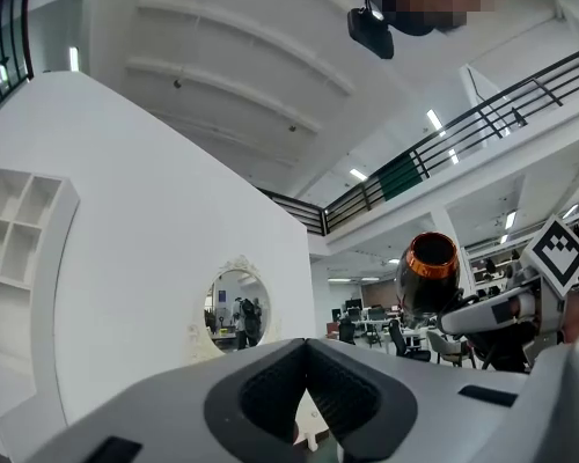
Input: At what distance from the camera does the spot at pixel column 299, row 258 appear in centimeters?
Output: Looks like 160 cm.
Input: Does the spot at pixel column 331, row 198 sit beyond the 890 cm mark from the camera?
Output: No.
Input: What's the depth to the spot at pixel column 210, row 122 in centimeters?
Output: Estimated at 439 cm.
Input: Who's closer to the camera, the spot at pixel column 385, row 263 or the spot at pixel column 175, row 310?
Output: The spot at pixel column 175, row 310 is closest.
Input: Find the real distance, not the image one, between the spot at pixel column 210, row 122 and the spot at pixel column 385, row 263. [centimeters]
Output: About 676 cm apart.
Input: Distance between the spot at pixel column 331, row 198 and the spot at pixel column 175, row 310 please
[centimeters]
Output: I get 623 cm.
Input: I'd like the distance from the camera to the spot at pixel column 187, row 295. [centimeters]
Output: Depth: 96 cm.
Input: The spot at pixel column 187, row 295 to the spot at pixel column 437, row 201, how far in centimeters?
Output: Looks like 325 cm.
